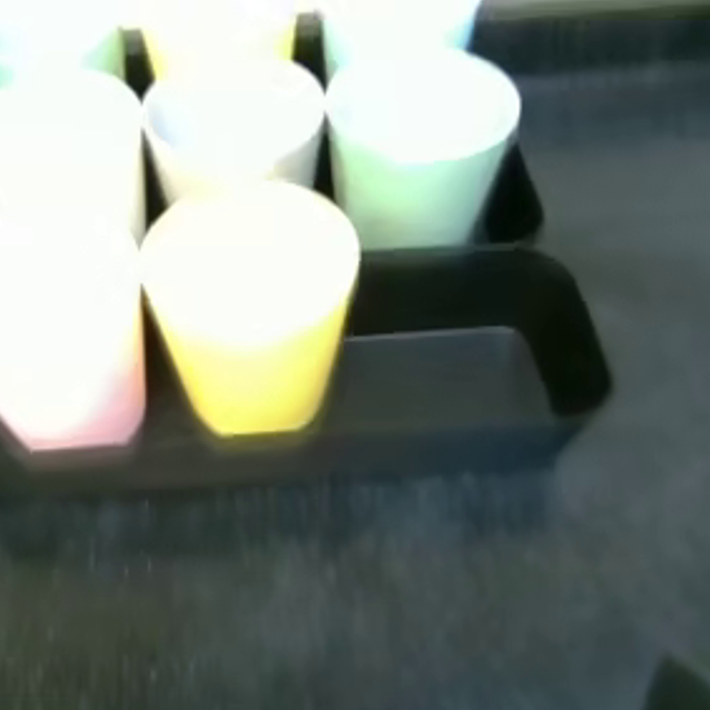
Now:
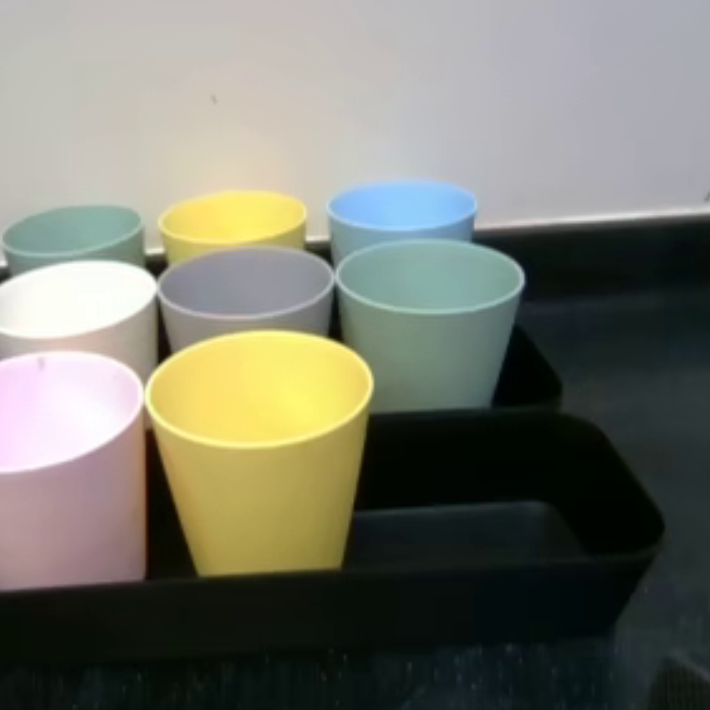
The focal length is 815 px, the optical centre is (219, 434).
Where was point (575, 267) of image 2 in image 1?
[582, 42]
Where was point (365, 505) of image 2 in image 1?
[351, 336]
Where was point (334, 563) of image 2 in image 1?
[317, 418]
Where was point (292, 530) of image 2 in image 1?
[277, 400]
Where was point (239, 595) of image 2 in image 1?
[233, 450]
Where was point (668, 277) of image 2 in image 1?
[678, 47]
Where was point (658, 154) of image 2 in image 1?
out of view
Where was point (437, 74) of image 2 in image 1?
out of view
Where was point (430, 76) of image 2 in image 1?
out of view
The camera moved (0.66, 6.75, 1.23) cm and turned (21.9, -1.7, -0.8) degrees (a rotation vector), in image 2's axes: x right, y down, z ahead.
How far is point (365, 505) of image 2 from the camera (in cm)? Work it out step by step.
Match in image 1: (351, 336)
Lens distortion: small
Corrected for the turn = (351, 336) rotated by (-21.9, 1.7, 0.8) degrees = (380, 656)
Parallax in y = 656 − 505 = 151 px
Pixels from centre = 656 − 434 = 222 px
Depth = (focal length × move down − pixels from centre × move ahead) / parallax = (815 × 6.75 − 222 × 1.23) / 151 = (5501.25 − 273.06) / 151 = 5228.19 / 151 = 34.6 cm
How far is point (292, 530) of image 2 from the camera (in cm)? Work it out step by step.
Match in image 1: (277, 400)
Lens distortion: small
Corrected for the turn = (277, 400) rotated by (-21.9, 1.7, 0.8) degrees = (304, 724)
Parallax in y = 724 − 530 = 194 px
Pixels from centre = 724 − 434 = 290 px
Depth = (focal length × move down − pixels from centre × move ahead) / parallax = (815 × 6.75 − 290 × 1.23) / 194 = (5501.25 − 356.7) / 194 = 5144.55 / 194 = 26.5 cm
